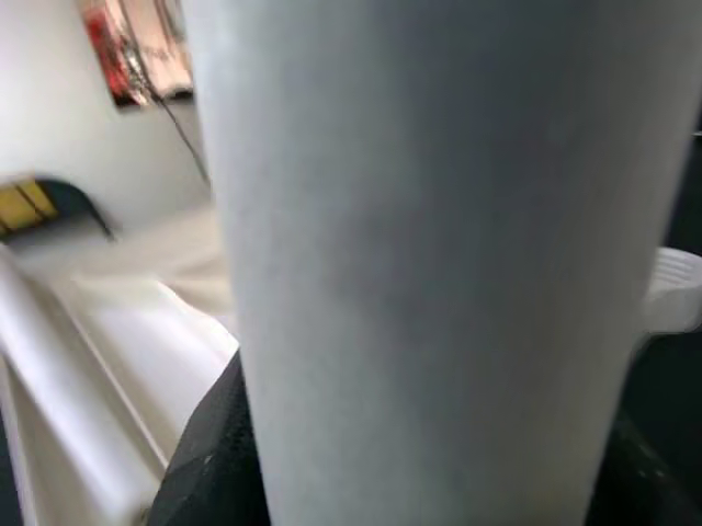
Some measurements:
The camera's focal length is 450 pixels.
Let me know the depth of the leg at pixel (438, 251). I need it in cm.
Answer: 4.4cm
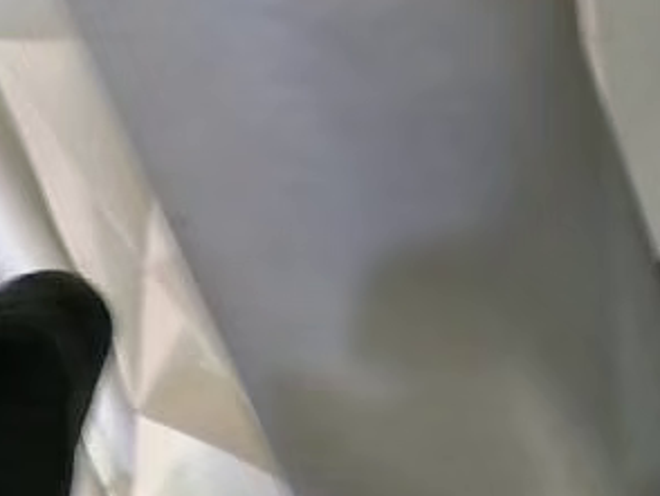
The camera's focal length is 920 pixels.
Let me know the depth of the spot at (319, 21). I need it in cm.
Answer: 6.2cm
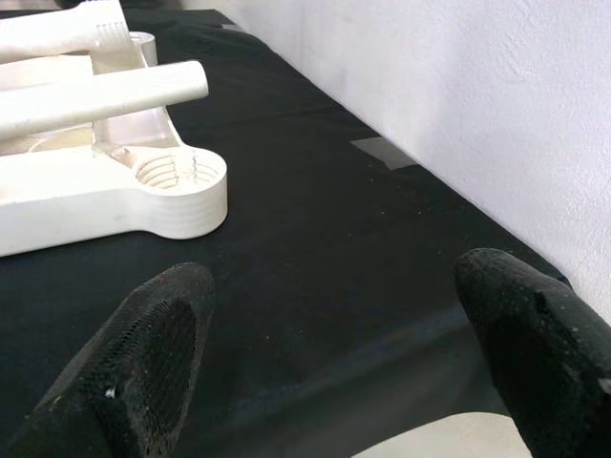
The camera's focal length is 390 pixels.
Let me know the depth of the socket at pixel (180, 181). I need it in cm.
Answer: 24.9cm
